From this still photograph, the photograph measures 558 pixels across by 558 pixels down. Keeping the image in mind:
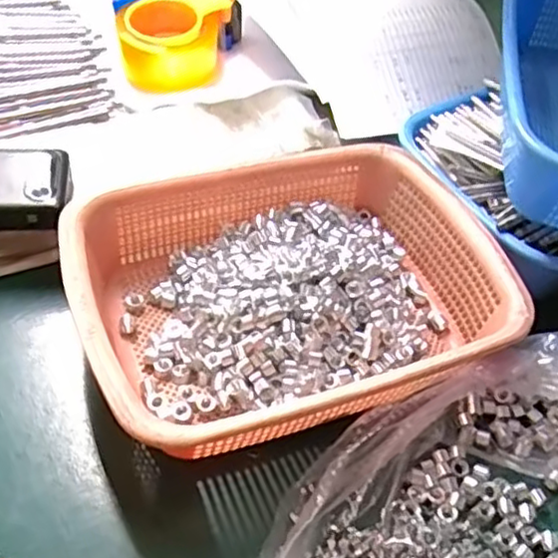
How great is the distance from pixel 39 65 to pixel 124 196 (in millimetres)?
210

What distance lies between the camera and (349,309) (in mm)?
477

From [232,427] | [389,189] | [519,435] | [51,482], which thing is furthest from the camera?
[389,189]

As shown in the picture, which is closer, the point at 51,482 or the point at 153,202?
the point at 51,482

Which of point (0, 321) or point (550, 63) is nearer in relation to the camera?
point (0, 321)

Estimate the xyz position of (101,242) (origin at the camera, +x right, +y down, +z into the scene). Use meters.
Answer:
(-0.129, -0.026, 0.481)

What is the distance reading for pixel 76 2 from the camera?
2.294ft

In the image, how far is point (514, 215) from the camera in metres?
0.503

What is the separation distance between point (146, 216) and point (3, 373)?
0.489ft

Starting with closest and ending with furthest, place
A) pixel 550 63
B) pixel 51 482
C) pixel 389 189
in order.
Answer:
1. pixel 51 482
2. pixel 389 189
3. pixel 550 63

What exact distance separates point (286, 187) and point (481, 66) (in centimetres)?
30.7

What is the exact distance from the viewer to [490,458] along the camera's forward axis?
17.66 inches

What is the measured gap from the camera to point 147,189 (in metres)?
0.486

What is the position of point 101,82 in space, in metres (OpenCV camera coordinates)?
(-0.167, -0.185, 0.627)

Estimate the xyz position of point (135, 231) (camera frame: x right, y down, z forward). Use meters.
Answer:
(-0.109, -0.036, 0.501)

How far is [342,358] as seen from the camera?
0.462 meters

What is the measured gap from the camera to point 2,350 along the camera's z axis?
1.530ft

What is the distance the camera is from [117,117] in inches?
23.58

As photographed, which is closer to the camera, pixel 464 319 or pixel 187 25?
pixel 464 319

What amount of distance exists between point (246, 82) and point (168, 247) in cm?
28.1

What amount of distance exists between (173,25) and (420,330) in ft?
1.362

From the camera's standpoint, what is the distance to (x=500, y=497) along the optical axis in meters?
0.426

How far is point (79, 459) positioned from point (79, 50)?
39.6cm
